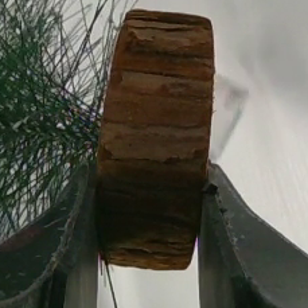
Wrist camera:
Along its longest axis, how long is the wooden disc near (156, 136) in cm? Round it. Just the number.
Answer:
7
Before the grasp: does the wooden disc near (156, 136) fit within a 5.9 cm grip aperture?
Answer:
yes
Can you tell how far the wooden disc near (156, 136) is from the camera in cm? Round it. Just the number.
Answer:
13
